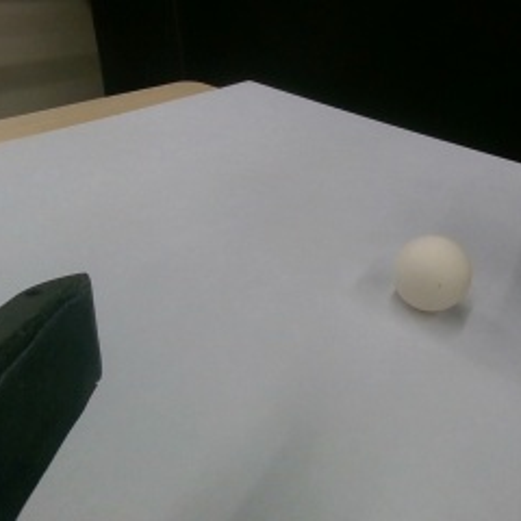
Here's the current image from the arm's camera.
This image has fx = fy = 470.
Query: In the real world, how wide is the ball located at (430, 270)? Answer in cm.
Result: Roughly 3.9 centimetres.
